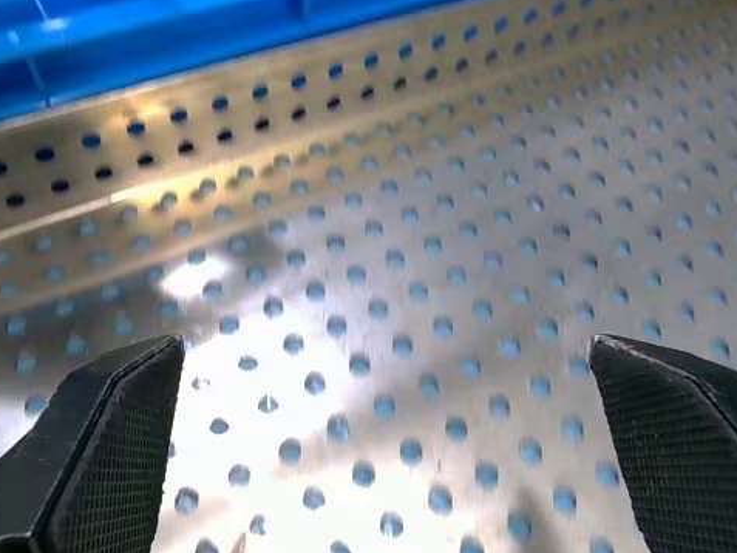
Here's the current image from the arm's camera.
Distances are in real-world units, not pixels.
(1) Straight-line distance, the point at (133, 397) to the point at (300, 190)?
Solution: approximately 152 mm
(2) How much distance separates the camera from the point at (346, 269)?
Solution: approximately 200 mm
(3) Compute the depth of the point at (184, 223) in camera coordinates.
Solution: approximately 206 mm
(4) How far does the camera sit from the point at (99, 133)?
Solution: approximately 190 mm
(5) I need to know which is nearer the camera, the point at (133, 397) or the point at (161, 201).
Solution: the point at (133, 397)
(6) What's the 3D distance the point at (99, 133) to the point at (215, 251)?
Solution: approximately 53 mm
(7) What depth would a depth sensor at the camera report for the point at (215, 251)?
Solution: approximately 201 mm
